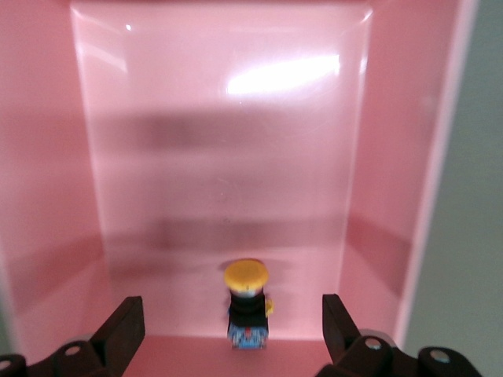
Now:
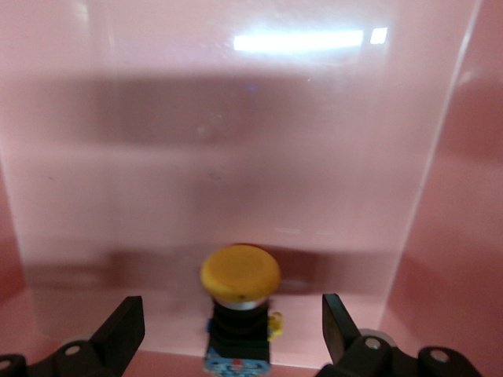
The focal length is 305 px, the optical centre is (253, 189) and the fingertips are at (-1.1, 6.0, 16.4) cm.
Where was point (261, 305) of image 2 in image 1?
[259, 293]
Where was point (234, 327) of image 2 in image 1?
[245, 308]
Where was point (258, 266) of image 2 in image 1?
[256, 270]
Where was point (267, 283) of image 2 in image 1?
[261, 279]
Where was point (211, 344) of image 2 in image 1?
[233, 320]
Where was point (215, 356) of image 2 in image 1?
[234, 327]
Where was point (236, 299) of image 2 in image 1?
[244, 291]
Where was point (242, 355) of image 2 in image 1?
[251, 324]
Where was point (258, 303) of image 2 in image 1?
[257, 292]
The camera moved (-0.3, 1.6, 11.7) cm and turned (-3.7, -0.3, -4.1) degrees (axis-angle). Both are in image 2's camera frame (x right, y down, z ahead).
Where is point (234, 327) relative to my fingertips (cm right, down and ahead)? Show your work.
Same point in image 1: (245, 308)
Lens distortion: small
Without the rotation = (245, 308) rotated by (3.7, 0.3, 4.1) degrees = (239, 285)
Shift in y = 285 - 327 = -42 px
Pixels from centre = 285 - 189 = 96 px
Depth = (focal length * move down - pixels from centre * move ahead) / shift = (305 * 1.6 - 96 * 11.7) / (-42) = (488 - 1123.2) / (-42) = -635.2 / (-42) = 15.1 cm
Right of the camera = (x - centre x) * depth / focal length = (234 - 253) * 15.1 / 305 = -0.9 cm
Down from the camera = (y - centre y) * depth / focal length = (327 - 189) * 15.1 / 305 = 6.8 cm
Offset = (right, down, depth) - fingertips = (-0.9, 6.8, 15.1) - (-1.1, 6.0, 16.4) = (0.2, 0.8, -1.3) cm
If I closed now, would that point be between the fingertips? yes
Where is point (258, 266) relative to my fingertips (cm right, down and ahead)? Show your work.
Same point in image 1: (256, 270)
Lens distortion: small, but there's too little parallax to triangulate reliably
Depth by eye: about 15.8 cm
Right of the camera = (x - centre x) * depth / focal length = (258 - 253) * 15.8 / 305 = 0.3 cm
Down from the camera = (y - centre y) * depth / focal length = (266 - 189) * 15.8 / 305 = 4.0 cm
Offset = (right, down, depth) - fingertips = (0.3, 4.0, 15.8) - (-1.1, 6.0, 16.4) = (1.4, -2.0, -0.6) cm
If I closed now, would that point be between the fingertips? no
